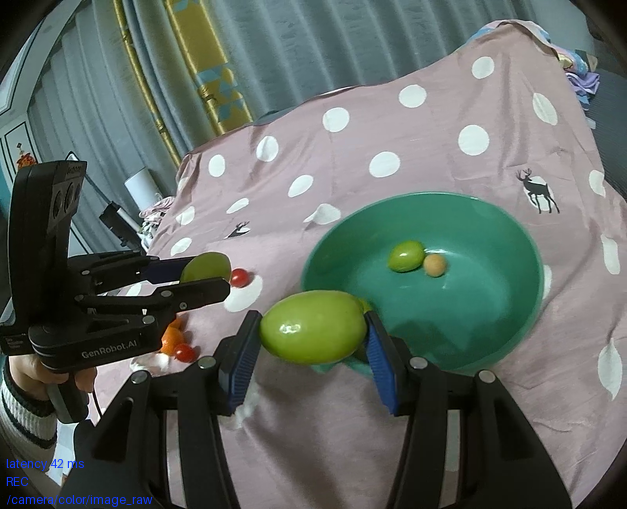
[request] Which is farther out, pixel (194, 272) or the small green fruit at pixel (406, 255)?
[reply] small green fruit at pixel (406, 255)
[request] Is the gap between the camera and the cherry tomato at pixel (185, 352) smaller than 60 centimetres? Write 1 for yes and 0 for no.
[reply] 1
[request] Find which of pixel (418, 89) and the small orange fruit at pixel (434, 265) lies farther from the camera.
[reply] pixel (418, 89)
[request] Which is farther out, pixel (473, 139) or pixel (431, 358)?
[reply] pixel (473, 139)
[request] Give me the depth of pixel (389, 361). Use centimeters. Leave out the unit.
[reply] 8
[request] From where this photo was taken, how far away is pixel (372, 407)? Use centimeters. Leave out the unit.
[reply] 16
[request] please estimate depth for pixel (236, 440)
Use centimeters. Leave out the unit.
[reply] 15
